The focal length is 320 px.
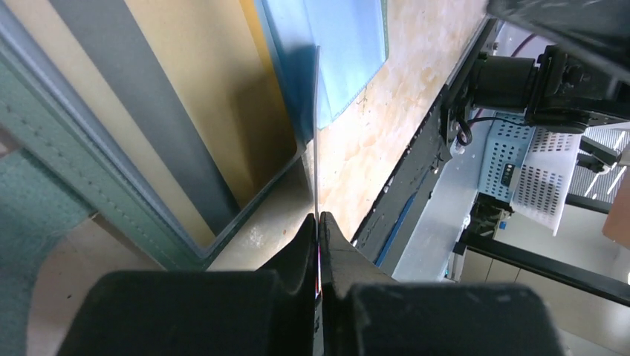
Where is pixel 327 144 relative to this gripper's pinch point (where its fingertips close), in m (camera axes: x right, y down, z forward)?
(0.004, -0.037, 0.019)

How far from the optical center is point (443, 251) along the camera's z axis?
644mm

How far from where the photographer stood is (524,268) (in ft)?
13.080

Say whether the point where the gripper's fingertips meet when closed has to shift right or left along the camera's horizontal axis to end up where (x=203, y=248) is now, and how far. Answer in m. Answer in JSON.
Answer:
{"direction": "left", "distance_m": 0.039}

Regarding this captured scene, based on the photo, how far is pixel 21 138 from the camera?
0.214 ft

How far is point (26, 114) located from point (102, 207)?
26mm

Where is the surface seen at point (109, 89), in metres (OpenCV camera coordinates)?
(-0.048, -0.020, 0.072)

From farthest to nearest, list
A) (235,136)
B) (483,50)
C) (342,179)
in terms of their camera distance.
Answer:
(483,50), (342,179), (235,136)

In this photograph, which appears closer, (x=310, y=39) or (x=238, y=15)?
(x=238, y=15)

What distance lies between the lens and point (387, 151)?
24.8 centimetres

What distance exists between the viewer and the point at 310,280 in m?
0.074

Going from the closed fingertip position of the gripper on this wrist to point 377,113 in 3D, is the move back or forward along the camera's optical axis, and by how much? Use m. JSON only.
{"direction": "forward", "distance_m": 0.062}

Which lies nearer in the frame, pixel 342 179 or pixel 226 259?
pixel 226 259

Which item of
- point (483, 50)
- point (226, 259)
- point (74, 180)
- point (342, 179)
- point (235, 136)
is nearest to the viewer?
point (74, 180)

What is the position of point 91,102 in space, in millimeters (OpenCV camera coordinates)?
(-51, -17, 71)

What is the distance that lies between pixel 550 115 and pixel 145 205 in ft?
1.252

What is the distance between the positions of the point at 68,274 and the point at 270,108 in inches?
2.95

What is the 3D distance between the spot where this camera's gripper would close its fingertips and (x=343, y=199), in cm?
5.8

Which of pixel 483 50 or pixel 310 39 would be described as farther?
pixel 483 50

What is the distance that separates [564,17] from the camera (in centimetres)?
12.7

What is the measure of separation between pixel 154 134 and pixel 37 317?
2.05 inches

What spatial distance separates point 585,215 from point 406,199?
5.642m

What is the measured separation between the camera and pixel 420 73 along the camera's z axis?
0.261 meters

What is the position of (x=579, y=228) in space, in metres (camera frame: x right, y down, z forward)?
(3.675, 0.709, 4.491)

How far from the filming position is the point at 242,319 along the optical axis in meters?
0.032

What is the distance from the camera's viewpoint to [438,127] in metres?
0.349

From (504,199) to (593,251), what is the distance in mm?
4874
